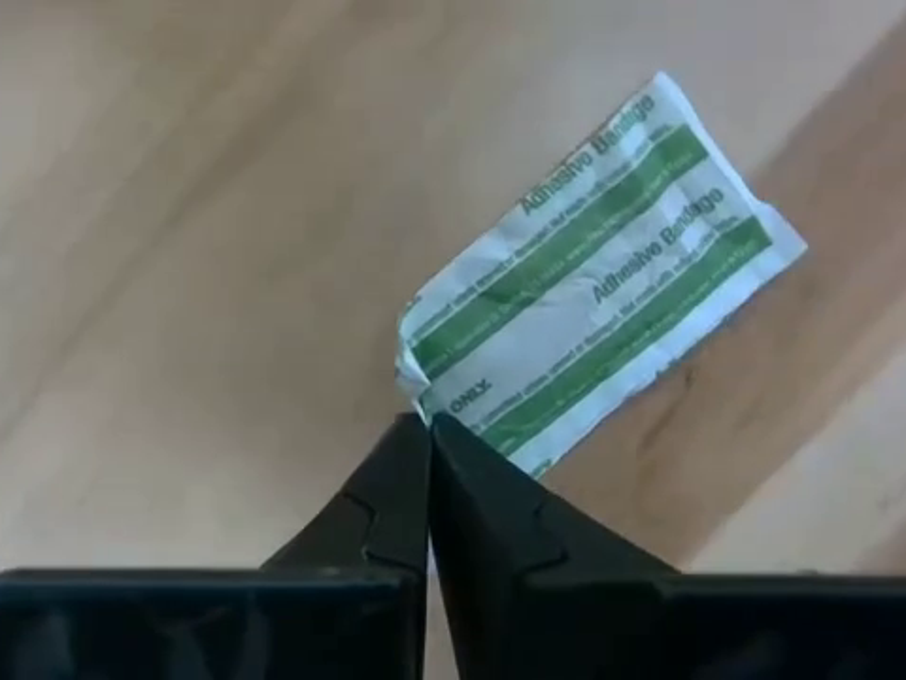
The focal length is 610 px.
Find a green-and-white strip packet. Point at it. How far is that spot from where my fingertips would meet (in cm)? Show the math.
Where the fingertips would meet: pixel (425, 452), depth ≈ 11.0 cm
Green-and-white strip packet: pixel (635, 248), depth ≈ 8.7 cm
Ahead = object depth - fingertip depth = 8.7 - 11.0 = -2.3 cm
Right of the fingertips ≈ 2.8 cm
Down from the fingertips ≈ -3.3 cm
Distance = sqrt(ahead^2 + right^2 + down^2) = sqrt((-2.3)^2 + 2.8^2 + (-3.3)^2) = 4.9 cm
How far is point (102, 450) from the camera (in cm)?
8.9
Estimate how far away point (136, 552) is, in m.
0.09
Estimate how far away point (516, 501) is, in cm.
7.2
